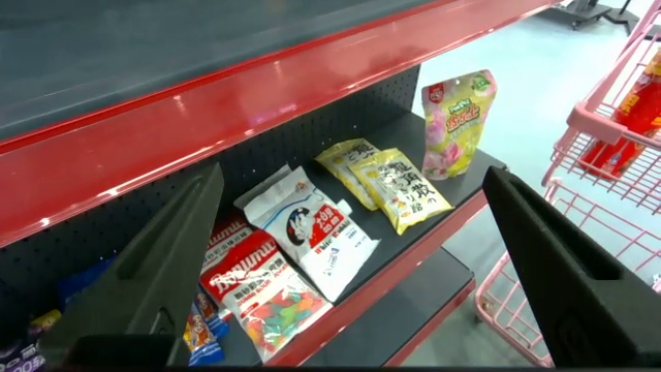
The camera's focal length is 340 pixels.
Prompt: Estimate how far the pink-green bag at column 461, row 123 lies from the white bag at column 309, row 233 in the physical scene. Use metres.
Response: 0.360m

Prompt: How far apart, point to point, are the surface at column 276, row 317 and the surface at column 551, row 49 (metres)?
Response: 2.714m

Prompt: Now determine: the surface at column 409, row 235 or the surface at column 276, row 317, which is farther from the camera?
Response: the surface at column 409, row 235

